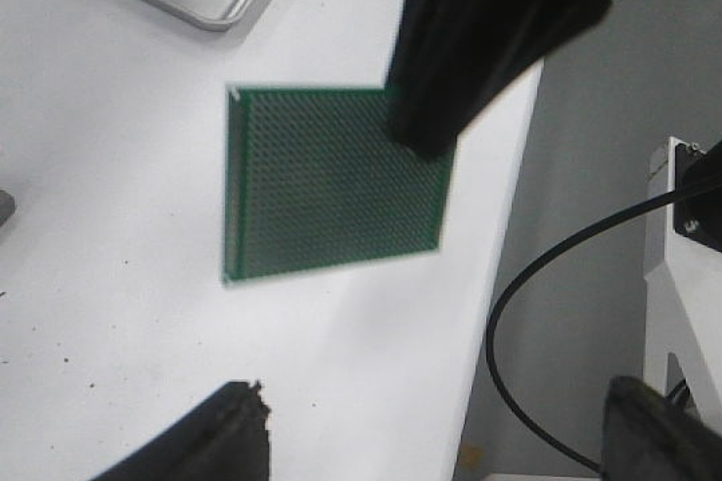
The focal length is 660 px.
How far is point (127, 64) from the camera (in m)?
0.326
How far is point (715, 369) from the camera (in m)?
0.418
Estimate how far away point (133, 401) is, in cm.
25.4
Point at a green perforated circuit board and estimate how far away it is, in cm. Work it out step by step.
Location: (323, 193)
Endpoints: (337, 263), (339, 89)
Apparent size = √((339 − 337)² + (263 − 89)²) = 174 px
True size ≈ 4.1 cm
Distance from the camera = focal length × true size ÷ apparent size = 660 × 4.1 ÷ 174 = 15.6 cm
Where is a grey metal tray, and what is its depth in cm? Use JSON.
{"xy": [212, 6], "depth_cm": 36.2}
